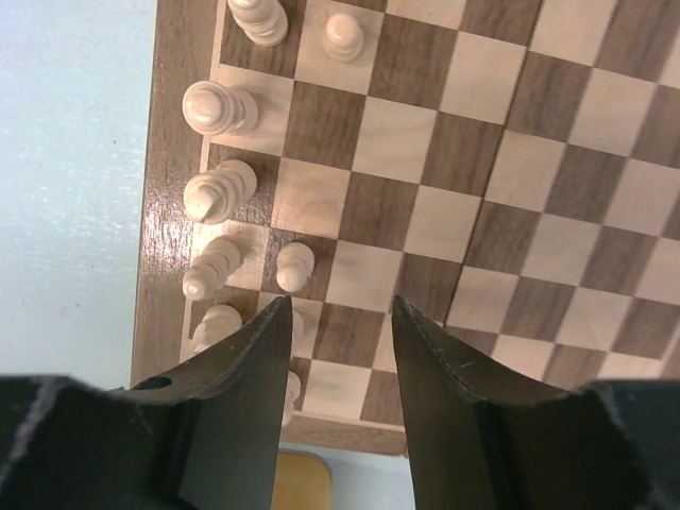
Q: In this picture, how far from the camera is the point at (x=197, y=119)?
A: 12.3 centimeters
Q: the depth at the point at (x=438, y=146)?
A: 17.4 centimeters
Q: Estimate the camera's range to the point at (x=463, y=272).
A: 19.1 centimeters
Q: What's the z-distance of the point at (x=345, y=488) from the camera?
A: 26.0 centimeters
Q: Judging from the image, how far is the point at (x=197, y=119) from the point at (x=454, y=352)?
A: 9.7 centimeters
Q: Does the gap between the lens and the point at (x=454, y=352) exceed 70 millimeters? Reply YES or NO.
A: YES
